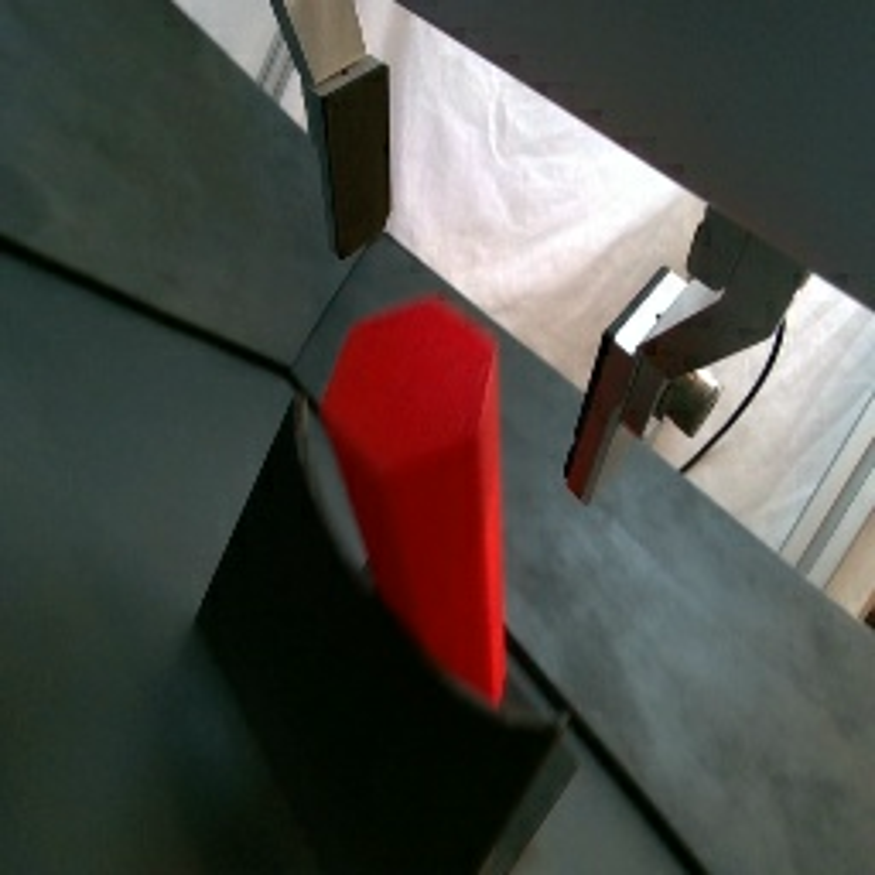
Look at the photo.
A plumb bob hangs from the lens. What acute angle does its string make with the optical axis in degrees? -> Roughly 82°
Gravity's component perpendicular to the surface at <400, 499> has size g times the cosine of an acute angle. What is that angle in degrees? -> Roughly 67°
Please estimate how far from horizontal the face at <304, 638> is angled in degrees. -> Roughly 88°
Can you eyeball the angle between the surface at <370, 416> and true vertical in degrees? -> Roughly 32°
